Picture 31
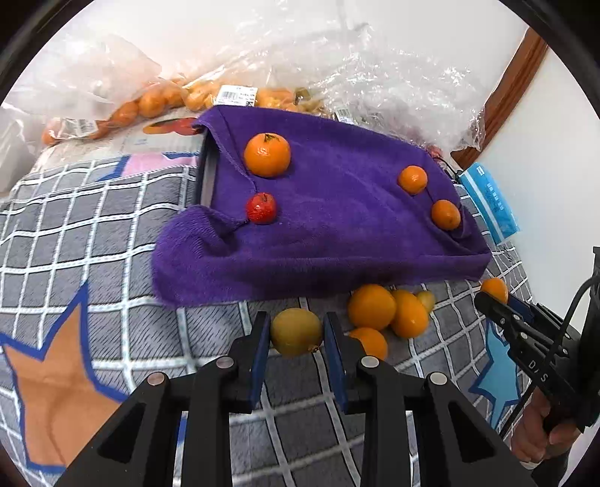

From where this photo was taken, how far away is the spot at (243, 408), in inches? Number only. 2.5
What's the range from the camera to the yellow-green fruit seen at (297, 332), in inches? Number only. 4.4
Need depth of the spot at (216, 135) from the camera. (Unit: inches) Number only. 7.1
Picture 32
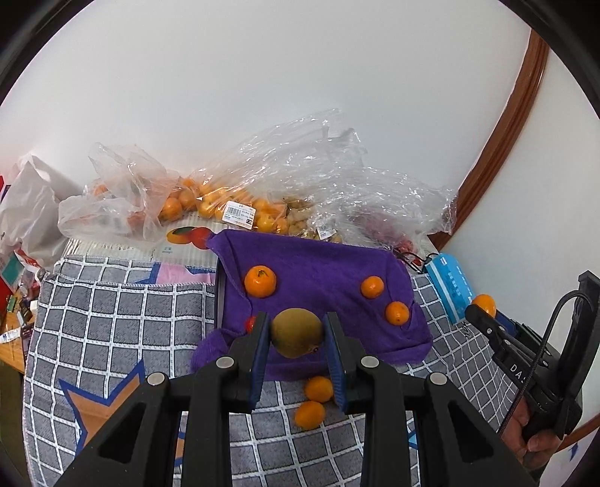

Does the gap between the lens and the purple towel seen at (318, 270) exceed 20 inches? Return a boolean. False
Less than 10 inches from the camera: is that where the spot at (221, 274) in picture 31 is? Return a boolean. True
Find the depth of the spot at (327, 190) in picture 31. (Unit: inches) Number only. 8.6
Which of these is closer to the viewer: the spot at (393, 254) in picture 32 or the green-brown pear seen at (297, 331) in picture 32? green-brown pear seen at (297, 331) in picture 32
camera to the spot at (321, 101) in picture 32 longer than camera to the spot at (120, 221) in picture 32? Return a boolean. True
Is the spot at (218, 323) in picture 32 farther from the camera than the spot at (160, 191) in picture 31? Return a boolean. True
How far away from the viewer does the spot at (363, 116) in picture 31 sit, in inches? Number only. 11.1
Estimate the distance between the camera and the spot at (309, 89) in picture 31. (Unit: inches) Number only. 11.0
